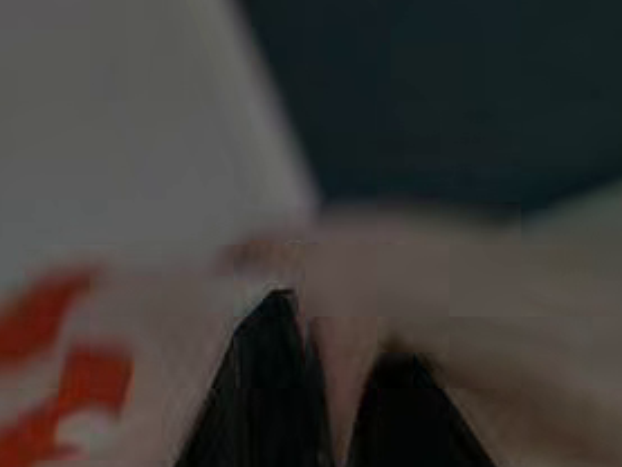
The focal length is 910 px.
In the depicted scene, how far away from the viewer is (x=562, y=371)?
0.109 m

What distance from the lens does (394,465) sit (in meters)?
0.082

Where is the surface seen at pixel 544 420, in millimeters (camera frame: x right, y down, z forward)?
(27, 22, 108)

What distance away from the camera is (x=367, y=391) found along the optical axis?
0.296ft

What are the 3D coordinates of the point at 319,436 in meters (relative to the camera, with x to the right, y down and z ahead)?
(0.001, 0.018, 0.084)

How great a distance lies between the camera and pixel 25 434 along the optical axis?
0.124 meters

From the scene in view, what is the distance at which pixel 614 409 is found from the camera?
112mm

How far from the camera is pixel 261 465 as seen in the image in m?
0.079

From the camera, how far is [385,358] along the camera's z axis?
3.77 inches

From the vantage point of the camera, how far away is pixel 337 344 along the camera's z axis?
96 mm

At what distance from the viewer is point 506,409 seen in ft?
0.348
